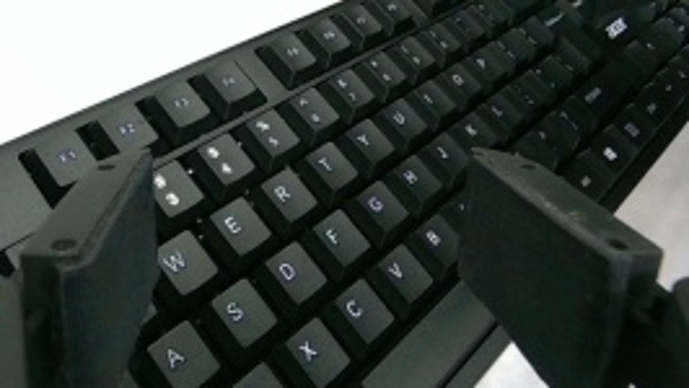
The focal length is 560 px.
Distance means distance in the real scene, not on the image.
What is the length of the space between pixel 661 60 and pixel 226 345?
26.4 centimetres

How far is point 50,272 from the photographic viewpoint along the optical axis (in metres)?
0.064

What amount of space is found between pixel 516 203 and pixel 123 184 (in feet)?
0.199

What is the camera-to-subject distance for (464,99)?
0.217 meters

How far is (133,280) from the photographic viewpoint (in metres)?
0.087

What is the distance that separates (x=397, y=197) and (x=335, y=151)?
0.026m

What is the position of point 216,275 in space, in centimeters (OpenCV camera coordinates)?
(-3.3, 2.1, 14.4)

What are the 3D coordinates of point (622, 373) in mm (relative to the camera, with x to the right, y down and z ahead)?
(35, 23, 79)

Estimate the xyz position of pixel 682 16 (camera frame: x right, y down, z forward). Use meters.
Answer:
(0.184, -0.099, 0.330)

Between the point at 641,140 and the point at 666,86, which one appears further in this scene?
the point at 666,86

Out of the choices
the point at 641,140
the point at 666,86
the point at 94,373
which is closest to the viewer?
the point at 94,373

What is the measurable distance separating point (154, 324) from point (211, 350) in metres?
0.015

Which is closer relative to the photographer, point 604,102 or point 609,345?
point 609,345

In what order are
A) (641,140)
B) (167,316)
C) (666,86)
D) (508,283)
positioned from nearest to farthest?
(508,283)
(167,316)
(641,140)
(666,86)

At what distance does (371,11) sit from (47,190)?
0.142 meters

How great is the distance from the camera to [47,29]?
18.2 cm

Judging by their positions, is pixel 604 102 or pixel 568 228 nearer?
pixel 568 228

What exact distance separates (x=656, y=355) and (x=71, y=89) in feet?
0.560

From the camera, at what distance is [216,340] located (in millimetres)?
140

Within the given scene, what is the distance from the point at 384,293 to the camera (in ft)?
0.547

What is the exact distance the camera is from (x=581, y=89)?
25.4cm

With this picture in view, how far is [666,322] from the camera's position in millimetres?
72

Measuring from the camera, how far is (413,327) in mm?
166
